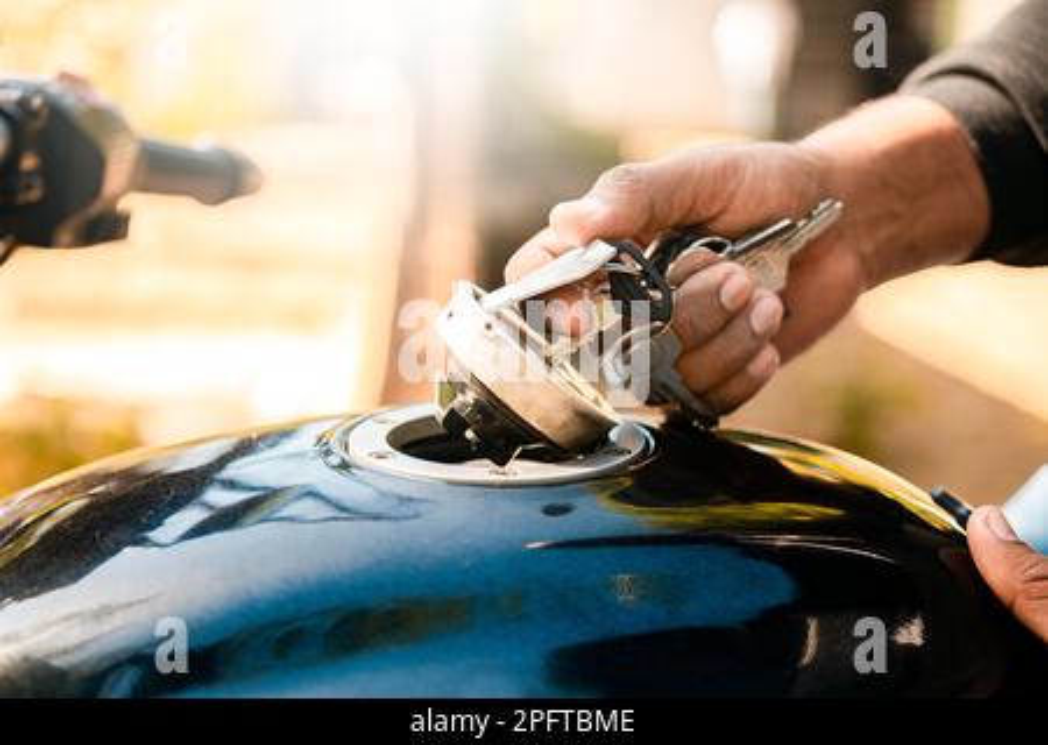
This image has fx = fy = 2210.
> Determine the length of the fuel tank lock seen at (462, 457).
(A) 17.9 centimetres
(B) 10.5 centimetres
B
> Can you tell how far the fuel cap seen at (513, 385) is from the camera?
(A) 110.1 centimetres
(B) 68.5 centimetres
B
> Judging from the image, how far is the fuel tank lock seen at (462, 457) from the fuel cap seen at (513, 385)?
(A) 14.2 centimetres
(B) 7.0 centimetres
(C) 3.5 centimetres
B
